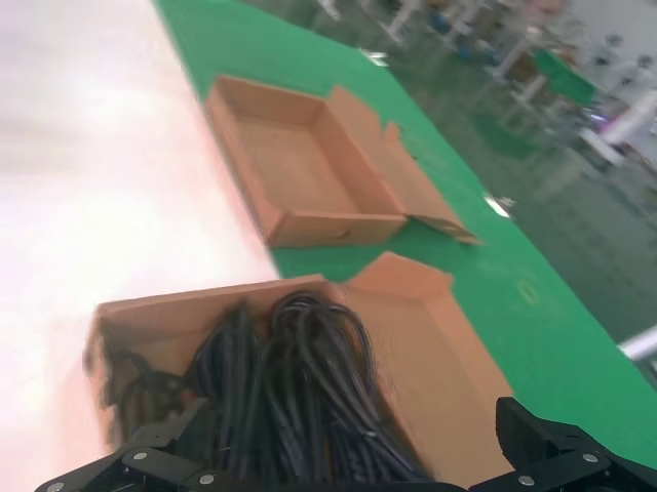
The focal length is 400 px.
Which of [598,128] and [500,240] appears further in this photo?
[598,128]

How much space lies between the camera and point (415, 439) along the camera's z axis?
28.8 cm

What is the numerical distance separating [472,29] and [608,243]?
3.005 meters

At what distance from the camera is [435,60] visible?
169.72 inches

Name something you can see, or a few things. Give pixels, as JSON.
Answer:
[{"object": "cables", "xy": [298, 388]}]

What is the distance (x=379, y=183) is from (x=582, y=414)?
1.253 feet

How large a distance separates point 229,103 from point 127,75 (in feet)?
0.407

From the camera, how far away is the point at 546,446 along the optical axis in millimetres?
110

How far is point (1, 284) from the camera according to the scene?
270 millimetres

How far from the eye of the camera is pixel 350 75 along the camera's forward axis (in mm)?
862

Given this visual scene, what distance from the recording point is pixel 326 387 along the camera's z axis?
275 mm

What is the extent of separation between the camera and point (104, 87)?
454 millimetres

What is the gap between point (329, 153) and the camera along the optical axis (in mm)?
591

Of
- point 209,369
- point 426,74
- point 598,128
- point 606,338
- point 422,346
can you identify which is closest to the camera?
point 209,369

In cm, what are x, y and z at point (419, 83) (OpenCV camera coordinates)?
(81.1, -150.5, 365.9)

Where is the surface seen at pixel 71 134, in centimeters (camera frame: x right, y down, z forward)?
(-25.1, -11.0, 38.6)

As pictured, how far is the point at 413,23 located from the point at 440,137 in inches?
178.58

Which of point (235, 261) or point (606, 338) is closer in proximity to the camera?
point (235, 261)
